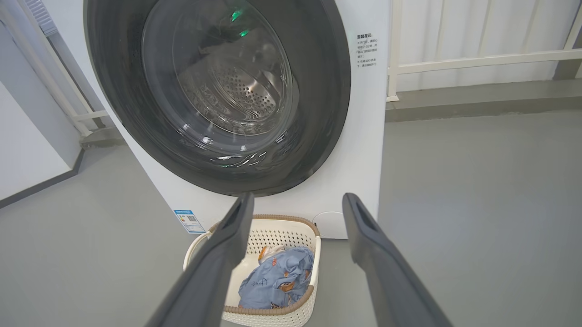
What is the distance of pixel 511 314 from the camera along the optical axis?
0.401 m

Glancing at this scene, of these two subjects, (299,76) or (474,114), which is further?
(474,114)

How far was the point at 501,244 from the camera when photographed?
52.0 cm

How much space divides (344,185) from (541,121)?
107.2cm

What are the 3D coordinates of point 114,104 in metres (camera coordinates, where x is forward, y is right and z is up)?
(0.442, -0.350, 0.117)

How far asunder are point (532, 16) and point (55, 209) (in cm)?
231.2

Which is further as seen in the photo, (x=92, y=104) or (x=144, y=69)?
(x=92, y=104)

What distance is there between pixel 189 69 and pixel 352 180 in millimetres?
399

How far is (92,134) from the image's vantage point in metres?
1.638

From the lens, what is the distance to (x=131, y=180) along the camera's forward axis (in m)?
1.121

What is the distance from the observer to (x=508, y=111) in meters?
0.999

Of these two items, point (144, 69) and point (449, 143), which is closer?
point (144, 69)

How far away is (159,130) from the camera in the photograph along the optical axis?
1.556ft

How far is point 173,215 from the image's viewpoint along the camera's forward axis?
33.06 inches

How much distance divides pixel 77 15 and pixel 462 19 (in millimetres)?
1326

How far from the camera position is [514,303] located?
41.4 cm

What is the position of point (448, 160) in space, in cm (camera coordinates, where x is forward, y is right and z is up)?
(81.6, 58.3, 0.9)
